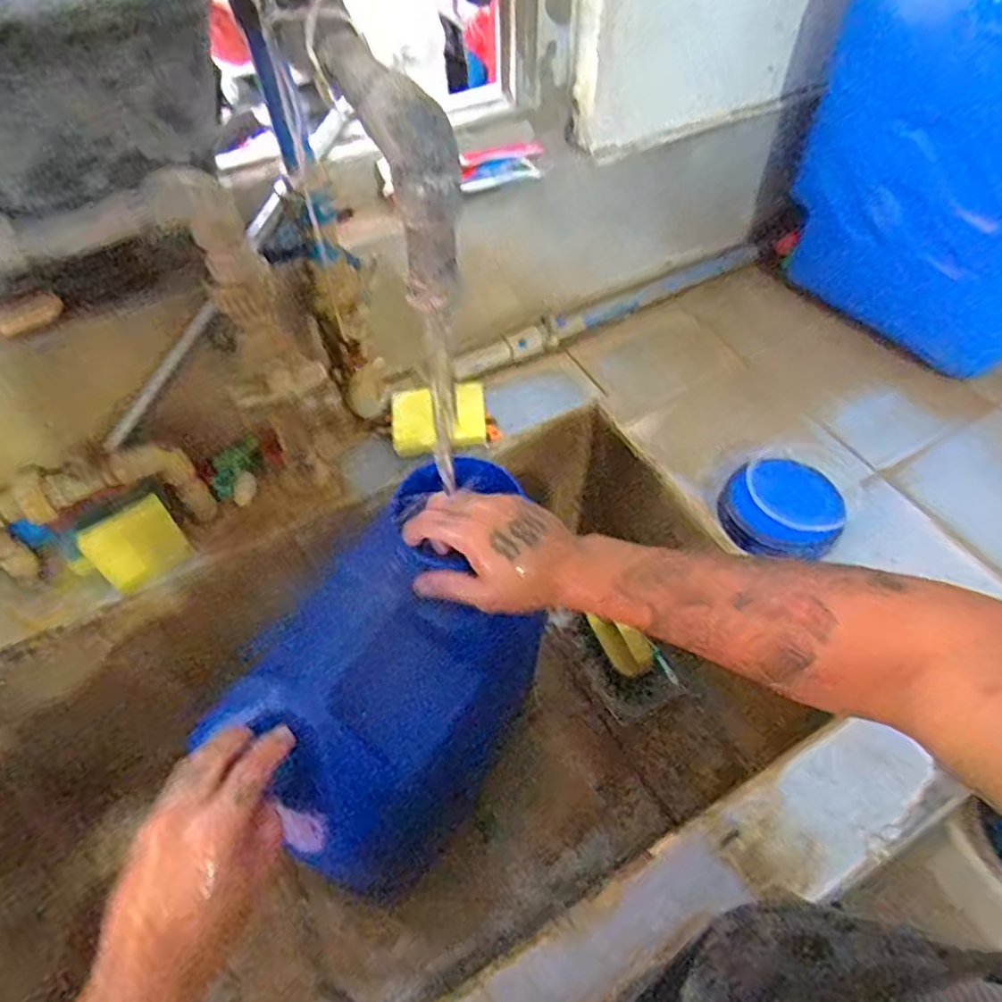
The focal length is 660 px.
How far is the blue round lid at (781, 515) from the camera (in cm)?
68.7
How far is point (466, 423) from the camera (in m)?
0.710
